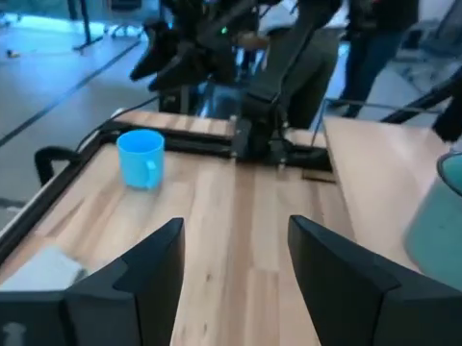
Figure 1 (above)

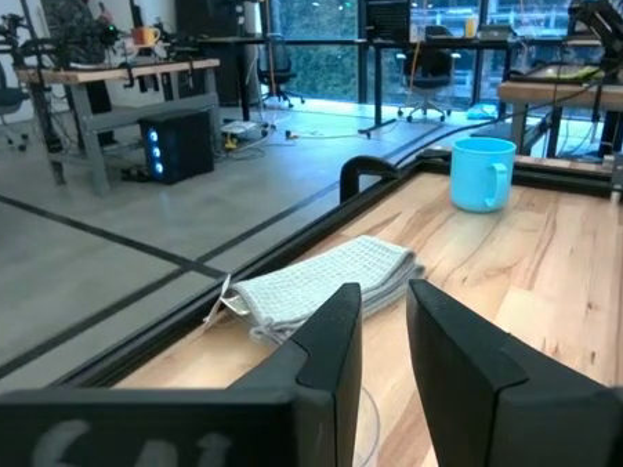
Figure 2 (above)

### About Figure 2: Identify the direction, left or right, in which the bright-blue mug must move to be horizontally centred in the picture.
left

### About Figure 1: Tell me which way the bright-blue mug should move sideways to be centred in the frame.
right

